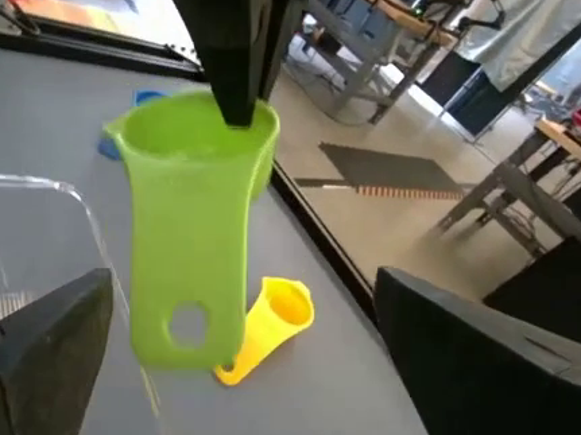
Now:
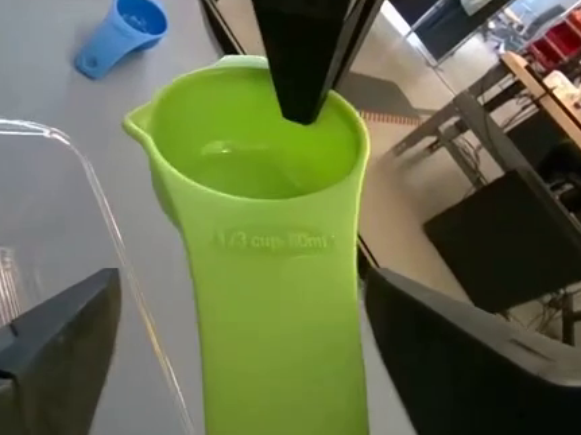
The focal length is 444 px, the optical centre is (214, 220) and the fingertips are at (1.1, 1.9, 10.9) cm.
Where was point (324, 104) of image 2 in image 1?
[254, 111]
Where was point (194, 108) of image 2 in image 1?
[161, 125]
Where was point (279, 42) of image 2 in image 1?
[214, 67]
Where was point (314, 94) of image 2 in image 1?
[243, 101]
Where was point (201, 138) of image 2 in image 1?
[168, 148]
